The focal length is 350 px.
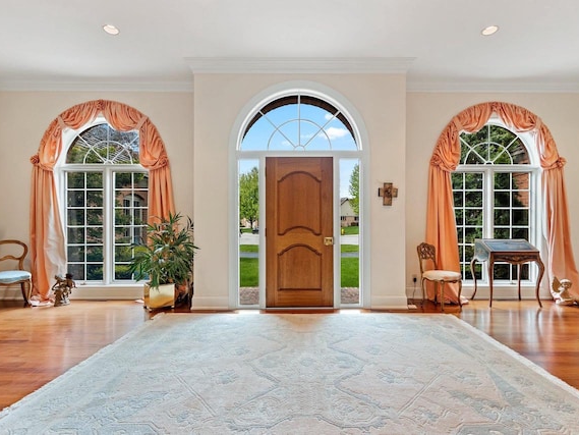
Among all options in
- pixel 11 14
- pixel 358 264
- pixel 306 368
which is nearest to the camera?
pixel 306 368

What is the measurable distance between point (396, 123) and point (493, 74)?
5.56ft

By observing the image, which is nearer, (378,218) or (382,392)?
(382,392)

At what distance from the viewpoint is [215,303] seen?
475 cm

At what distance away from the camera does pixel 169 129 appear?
539 cm

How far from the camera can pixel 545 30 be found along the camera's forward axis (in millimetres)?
3746

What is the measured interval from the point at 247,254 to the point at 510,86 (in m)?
4.65

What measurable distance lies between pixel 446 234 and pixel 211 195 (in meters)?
3.45

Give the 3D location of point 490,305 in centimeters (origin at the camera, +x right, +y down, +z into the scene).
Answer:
(283, 123, 482)

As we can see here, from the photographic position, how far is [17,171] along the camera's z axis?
5409mm

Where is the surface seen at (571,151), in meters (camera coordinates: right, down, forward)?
(4.31, -1.01, 5.21)

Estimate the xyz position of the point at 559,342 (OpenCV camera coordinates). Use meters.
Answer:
(2.68, 1.24, 3.39)

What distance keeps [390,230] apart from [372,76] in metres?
2.10

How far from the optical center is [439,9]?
343 centimetres

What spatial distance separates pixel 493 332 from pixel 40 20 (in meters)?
5.83

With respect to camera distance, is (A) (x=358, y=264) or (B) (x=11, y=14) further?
(A) (x=358, y=264)

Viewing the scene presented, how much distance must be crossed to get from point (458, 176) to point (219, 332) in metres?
4.28

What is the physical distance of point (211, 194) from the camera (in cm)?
476

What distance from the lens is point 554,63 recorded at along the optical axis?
4560 mm

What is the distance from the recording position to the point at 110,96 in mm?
5397

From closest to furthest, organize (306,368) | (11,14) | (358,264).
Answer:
1. (306,368)
2. (11,14)
3. (358,264)

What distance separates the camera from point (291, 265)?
4802 mm

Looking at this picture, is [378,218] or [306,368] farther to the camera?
[378,218]
